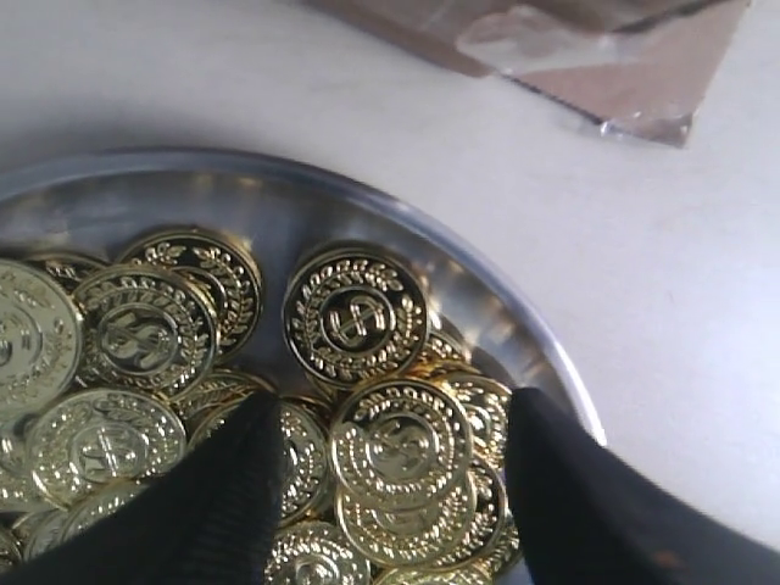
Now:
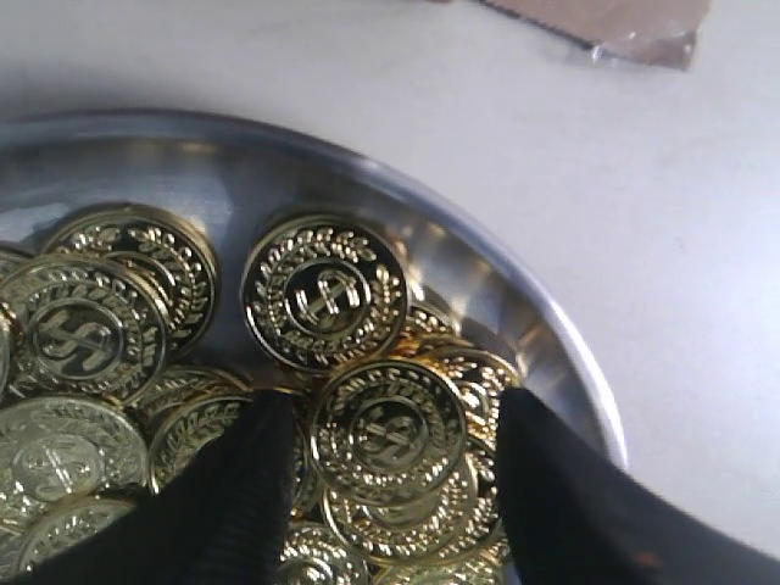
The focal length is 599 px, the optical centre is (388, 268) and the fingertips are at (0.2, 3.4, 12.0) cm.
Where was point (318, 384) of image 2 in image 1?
[342, 396]
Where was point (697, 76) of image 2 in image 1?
[692, 153]
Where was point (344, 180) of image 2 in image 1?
[377, 219]
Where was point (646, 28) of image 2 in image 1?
[649, 109]
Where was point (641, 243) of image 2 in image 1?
[635, 294]
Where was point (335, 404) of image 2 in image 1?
[356, 415]
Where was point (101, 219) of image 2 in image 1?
[171, 238]
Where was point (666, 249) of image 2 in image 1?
[657, 300]
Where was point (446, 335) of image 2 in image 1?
[458, 362]
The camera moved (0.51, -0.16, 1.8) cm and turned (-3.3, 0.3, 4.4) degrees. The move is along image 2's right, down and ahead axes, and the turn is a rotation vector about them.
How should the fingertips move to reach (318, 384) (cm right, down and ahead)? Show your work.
Same point in image 1: (342, 396)
Lens distortion: small
Without the rotation = (342, 396) rotated by (3.3, -0.3, -4.4) degrees = (348, 364)
Parallax in x = 348 - 318 = 30 px
Pixels from centre = 348 - 388 = -40 px
Depth = (focal length · move right - pixels from centre · move ahead) / parallax = (599 · 0.51 - (-40) · 1.8) / 30 = (305.49 - (-72)) / 30 = 377.49 / 30 = 12.6 cm
Right of the camera = (x - centre x) · depth / focal length = (318 - 388) · 12.6 / 599 = -1.5 cm
Down from the camera = (y - centre y) · depth / focal length = (384 - 268) · 12.6 / 599 = 2.4 cm
From the fingertips = (right, down, depth) - fingertips = (-1.5, 2.4, 12.6) - (0.2, 3.4, 12.0) = (-1.7, -1.0, 0.6) cm
If I closed now, would that point be between the fingertips? maybe
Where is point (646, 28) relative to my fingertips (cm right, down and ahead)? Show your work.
Same point in image 1: (649, 109)
Lens distortion: small
Without the rotation = (649, 109) rotated by (3.3, -0.3, -4.4) degrees = (635, 52)
Parallax in y = 52 - 28 = 24 px
Pixels from centre = 52 - 268 = -216 px
Depth = (focal length · move down - pixels from centre · move ahead) / parallax = (599 · (-0.16) - (-216) · 1.8) / 24 = (-95.84 - (-388.8)) / 24 = 292.96 / 24 = 12.2 cm
Right of the camera = (x - centre x) · depth / focal length = (646 - 388) · 12.2 / 599 = 5.3 cm
Down from the camera = (y - centre y) · depth / focal length = (28 - 268) · 12.2 / 599 = -4.9 cm
From the fingertips = (right, down, depth) - fingertips = (5.3, -4.9, 12.2) - (0.2, 3.4, 12.0) = (5.1, -8.3, 0.2) cm
If I closed now, would that point be between the fingertips? no
